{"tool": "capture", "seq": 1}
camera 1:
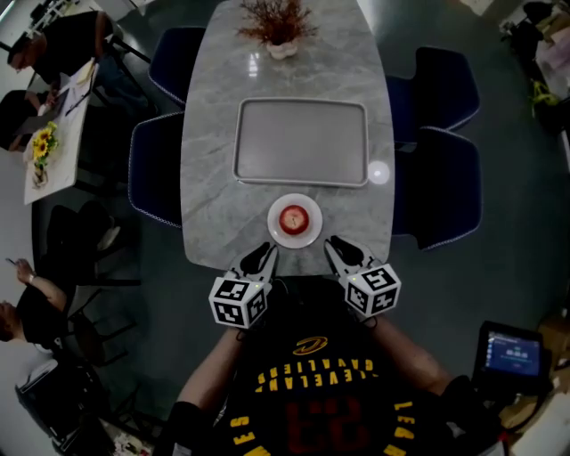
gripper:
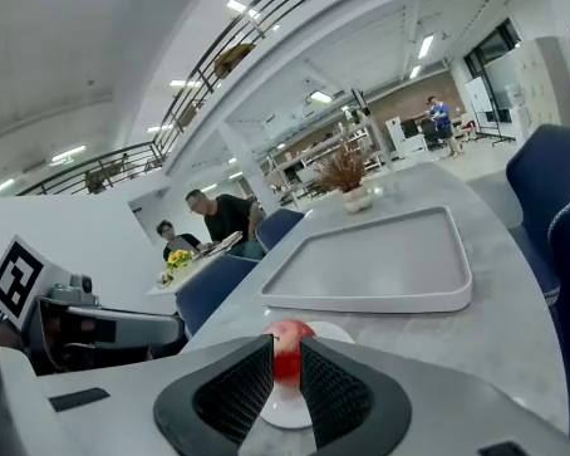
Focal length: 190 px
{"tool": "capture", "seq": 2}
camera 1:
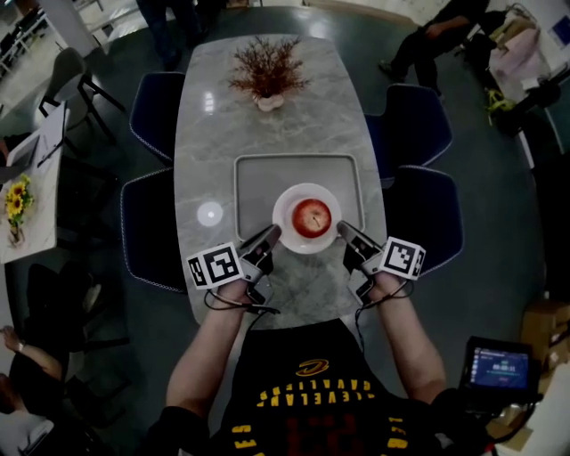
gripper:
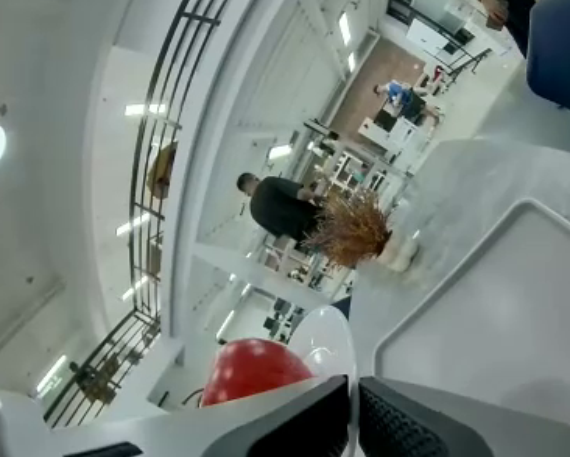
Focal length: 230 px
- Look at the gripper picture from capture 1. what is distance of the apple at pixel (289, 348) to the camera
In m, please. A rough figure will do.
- The distance between the lens and the apple at pixel (289, 348) is 0.2 meters.
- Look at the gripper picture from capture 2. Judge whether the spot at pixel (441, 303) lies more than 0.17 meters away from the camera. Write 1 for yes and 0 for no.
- 1
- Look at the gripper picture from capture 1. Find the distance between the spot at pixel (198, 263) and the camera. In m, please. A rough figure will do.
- The spot at pixel (198, 263) appears at a camera distance of 1.2 meters.
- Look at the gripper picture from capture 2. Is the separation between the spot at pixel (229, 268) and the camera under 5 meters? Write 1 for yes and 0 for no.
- 1
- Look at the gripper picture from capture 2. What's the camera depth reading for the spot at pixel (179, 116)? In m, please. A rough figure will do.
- The depth of the spot at pixel (179, 116) is 3.0 meters.
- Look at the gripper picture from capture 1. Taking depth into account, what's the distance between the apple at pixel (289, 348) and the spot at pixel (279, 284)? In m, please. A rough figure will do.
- Going straight from the apple at pixel (289, 348) to the spot at pixel (279, 284) covers 0.3 meters.
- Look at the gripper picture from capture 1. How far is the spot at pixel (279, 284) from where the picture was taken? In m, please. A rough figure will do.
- In camera coordinates, the spot at pixel (279, 284) has a depth of 0.4 meters.
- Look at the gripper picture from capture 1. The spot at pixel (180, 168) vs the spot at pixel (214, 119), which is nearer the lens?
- Comparing how far the spot at pixel (180, 168) and the spot at pixel (214, 119) are from the camera, the nearer is the spot at pixel (214, 119).
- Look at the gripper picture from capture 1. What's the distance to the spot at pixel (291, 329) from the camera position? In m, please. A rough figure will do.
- The spot at pixel (291, 329) sits 0.2 meters from the camera.
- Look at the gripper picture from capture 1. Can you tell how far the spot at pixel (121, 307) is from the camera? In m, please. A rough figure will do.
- Measured from the camera, the spot at pixel (121, 307) is 1.7 meters away.
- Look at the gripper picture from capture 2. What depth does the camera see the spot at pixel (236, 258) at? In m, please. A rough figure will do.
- The spot at pixel (236, 258) has a depth from the camera of 3.3 meters.
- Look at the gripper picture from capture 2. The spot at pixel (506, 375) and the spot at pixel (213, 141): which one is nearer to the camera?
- Of the spot at pixel (213, 141) and the spot at pixel (506, 375), the one nearer the lens is the spot at pixel (506, 375).
